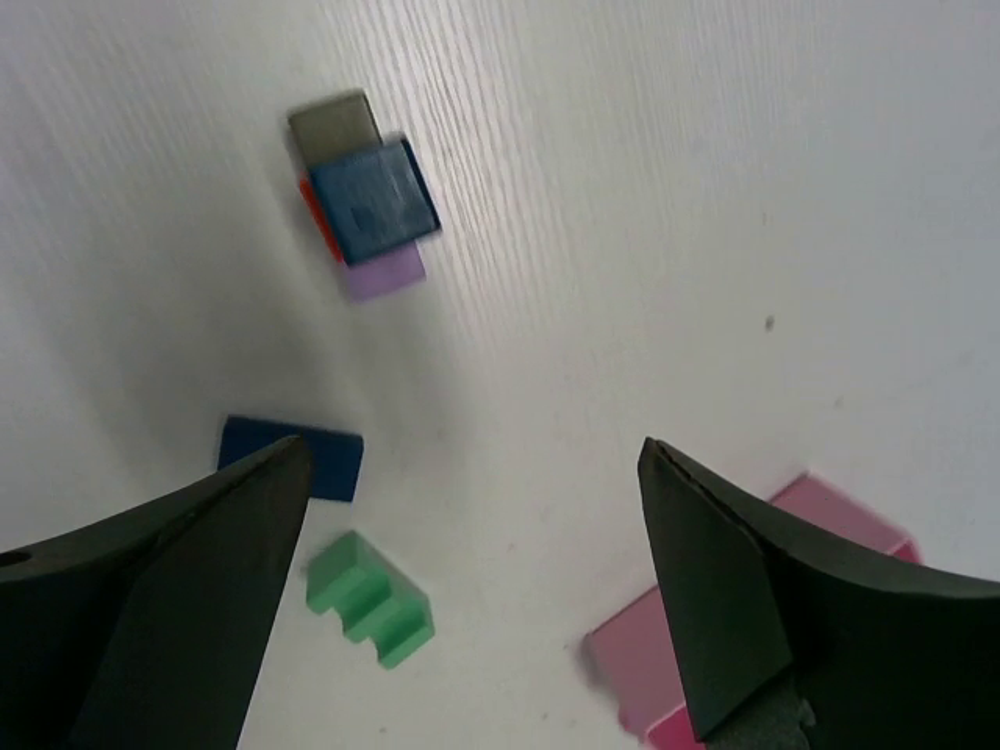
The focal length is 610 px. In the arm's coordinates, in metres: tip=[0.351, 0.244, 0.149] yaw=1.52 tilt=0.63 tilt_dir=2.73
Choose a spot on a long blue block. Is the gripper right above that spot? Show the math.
Long blue block: at (338, 452)
Where the gripper would land: (410, 332)
Offset right in the picture ~ -0.035 m
Offset up in the picture ~ -0.050 m
Picture right, in the arm's axes = (cos(yaw), sin(yaw)) = (cos(1.52), sin(1.52)) = (0.051, 0.999)
Picture up, in the arm's axes = (-sin(yaw), cos(yaw)) = (-0.999, 0.051)
Move = offset right * picture right + offset up * picture up = -0.035 * (0.051, 0.999) + (-0.050) * (-0.999, 0.051) = (0.048, -0.038) m
Goal = tip + move = (0.351, 0.244) + (0.048, -0.038) = (0.399, 0.206) m
Distance to move = sqrt(0.048**2 + (-0.038)**2) = 0.061 m
Lined up (within 0.02 m)? 0.061 >= 0.02, so no
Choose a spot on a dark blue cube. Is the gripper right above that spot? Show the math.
Dark blue cube: at (372, 194)
Where the gripper would land: (410, 332)
Offset right in the picture ~ -0.019 m
Offset up in the picture ~ 0.060 m
Picture right, in the arm's axes = (cos(yaw), sin(yaw)) = (cos(1.52), sin(1.52)) = (0.051, 0.999)
Picture up, in the arm's axes = (-sin(yaw), cos(yaw)) = (-0.999, 0.051)
Move = offset right * picture right + offset up * picture up = -0.019 * (0.051, 0.999) + 0.060 * (-0.999, 0.051) = (-0.061, -0.016) m
Goal = tip + move = (0.351, 0.244) + (-0.061, -0.016) = (0.290, 0.228) m
Distance to move = sqrt((-0.061)**2 + (-0.016)**2) = 0.063 m
Lined up (within 0.02 m)? 0.063 >= 0.02, so no
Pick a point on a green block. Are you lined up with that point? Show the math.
Green block: at (380, 608)
Where the gripper would land: (410, 332)
Offset right in the picture ~ -0.021 m
Offset up in the picture ~ -0.125 m
Picture right, in the arm's axes = (cos(yaw), sin(yaw)) = (cos(1.52), sin(1.52)) = (0.051, 0.999)
Picture up, in the arm's axes = (-sin(yaw), cos(yaw)) = (-0.999, 0.051)
Move = offset right * picture right + offset up * picture up = -0.021 * (0.051, 0.999) + (-0.125) * (-0.999, 0.051) = (0.124, -0.027) m
Goal = tip + move = (0.351, 0.244) + (0.124, -0.027) = (0.475, 0.217) m
Distance to move = sqrt(0.124**2 + (-0.027)**2) = 0.127 m
Lined up (within 0.02 m)? 0.127 >= 0.02, so no
